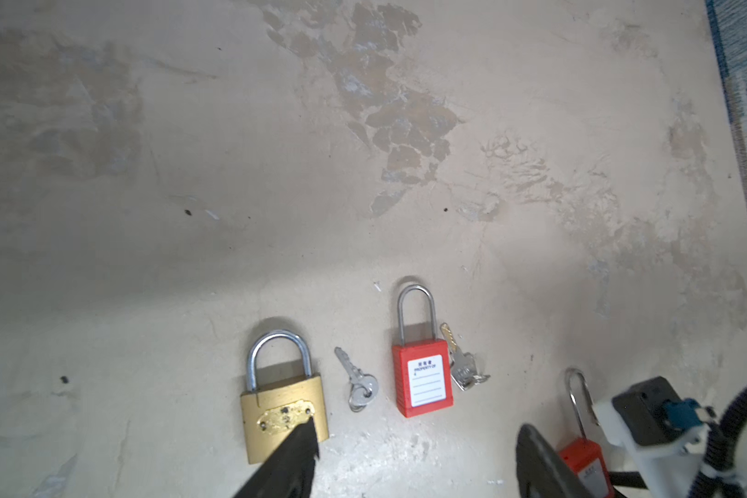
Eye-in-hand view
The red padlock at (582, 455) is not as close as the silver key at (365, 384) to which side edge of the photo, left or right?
left

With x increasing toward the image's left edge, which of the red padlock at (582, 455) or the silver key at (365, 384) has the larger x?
the silver key

